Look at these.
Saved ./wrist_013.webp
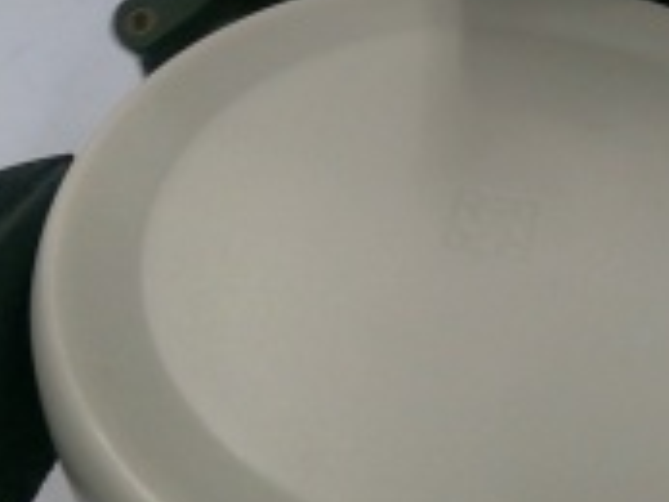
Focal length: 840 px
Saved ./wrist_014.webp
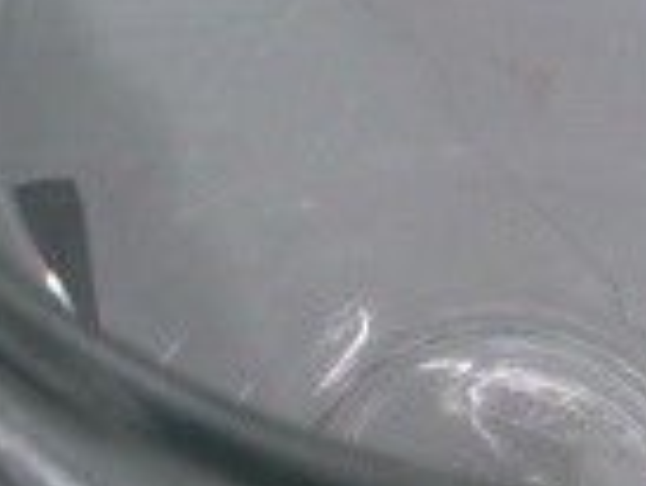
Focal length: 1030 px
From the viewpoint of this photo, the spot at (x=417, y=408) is 19.8 cm away.
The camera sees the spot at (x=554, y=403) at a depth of 19.6 cm.
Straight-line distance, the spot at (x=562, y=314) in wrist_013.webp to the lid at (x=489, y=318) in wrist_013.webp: 0.6 cm.
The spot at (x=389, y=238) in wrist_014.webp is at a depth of 21.6 cm.
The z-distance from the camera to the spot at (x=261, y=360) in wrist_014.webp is 20.8 cm.
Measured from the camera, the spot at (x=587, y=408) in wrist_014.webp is 19.5 cm away.
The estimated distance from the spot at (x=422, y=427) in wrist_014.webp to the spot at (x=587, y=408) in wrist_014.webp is 3.2 cm.
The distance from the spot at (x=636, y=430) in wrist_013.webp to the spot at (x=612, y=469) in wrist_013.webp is 0.4 cm.
